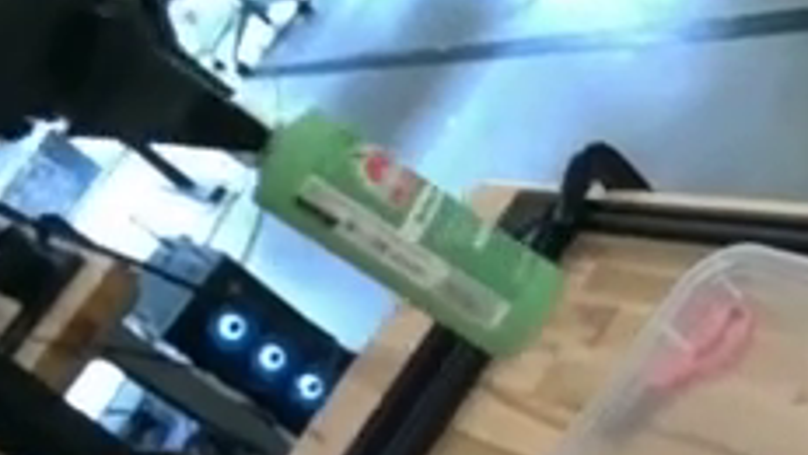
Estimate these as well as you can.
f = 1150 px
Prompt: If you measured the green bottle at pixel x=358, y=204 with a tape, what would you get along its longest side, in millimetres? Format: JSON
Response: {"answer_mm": 139}

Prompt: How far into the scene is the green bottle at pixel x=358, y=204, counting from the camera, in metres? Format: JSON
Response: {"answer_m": 0.486}

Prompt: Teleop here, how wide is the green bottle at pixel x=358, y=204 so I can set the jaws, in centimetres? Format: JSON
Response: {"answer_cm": 4.7}

